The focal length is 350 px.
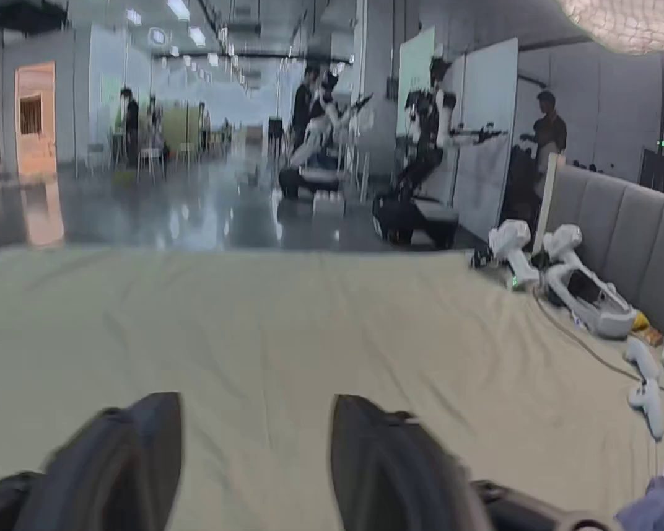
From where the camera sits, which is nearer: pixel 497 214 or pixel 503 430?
pixel 503 430

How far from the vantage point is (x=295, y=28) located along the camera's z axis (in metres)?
6.34

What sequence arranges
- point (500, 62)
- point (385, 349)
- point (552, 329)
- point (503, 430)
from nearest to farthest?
1. point (503, 430)
2. point (385, 349)
3. point (552, 329)
4. point (500, 62)

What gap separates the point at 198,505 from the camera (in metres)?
0.29

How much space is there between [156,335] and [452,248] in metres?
2.73

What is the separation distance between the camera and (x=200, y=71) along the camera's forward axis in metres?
6.05

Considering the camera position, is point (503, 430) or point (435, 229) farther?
point (435, 229)

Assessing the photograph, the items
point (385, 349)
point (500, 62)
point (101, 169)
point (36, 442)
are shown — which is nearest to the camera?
point (36, 442)

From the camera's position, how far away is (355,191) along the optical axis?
4.31 meters

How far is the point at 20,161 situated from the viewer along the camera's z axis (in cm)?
473.3

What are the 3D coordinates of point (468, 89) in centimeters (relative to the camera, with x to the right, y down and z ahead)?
(143.6, -170.9, 310.8)

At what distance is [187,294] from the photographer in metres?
0.72

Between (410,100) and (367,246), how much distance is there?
4.236ft

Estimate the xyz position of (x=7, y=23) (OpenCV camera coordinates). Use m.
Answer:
(-5.493, -4.393, 3.278)

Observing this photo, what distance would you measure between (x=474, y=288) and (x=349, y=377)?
1.794 ft

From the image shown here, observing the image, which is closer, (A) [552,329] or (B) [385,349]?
(B) [385,349]

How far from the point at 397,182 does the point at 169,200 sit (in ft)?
8.50

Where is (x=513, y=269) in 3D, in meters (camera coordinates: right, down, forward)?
(0.558, 0.017, 1.001)

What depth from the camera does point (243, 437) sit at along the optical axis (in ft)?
1.30

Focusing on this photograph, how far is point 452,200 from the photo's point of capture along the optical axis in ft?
11.89

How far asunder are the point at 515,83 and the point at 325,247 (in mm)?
2040

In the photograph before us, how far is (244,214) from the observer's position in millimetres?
3446

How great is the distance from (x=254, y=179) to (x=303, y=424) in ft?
16.54
